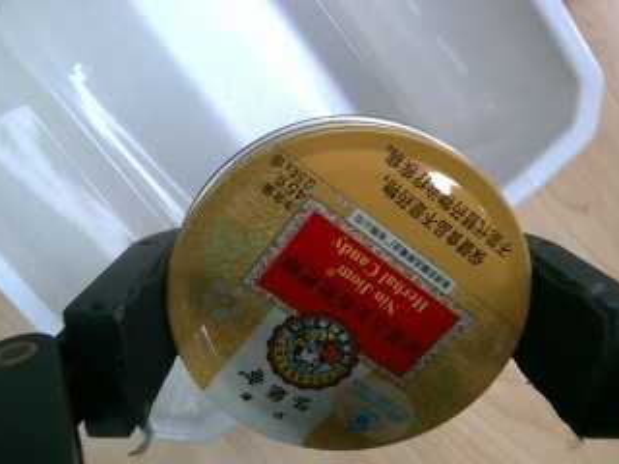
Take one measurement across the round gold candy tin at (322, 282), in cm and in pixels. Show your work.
Actual size ≈ 6.6 cm
Opposite edges: (169, 282), (529, 282)
Size in pixels = 529 - 169 = 360 px
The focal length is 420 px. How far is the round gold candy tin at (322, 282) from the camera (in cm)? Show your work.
Distance from the camera = focal length * actual size / size in pixels = 420 * 6.6 / 360 = 7.7 cm
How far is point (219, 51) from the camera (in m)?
0.235
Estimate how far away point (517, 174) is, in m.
0.254
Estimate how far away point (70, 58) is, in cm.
23.1
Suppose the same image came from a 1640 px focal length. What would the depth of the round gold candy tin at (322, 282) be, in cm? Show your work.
Distance from the camera = focal length * actual size / size in pixels = 1640 * 6.6 / 360 = 30.1 cm
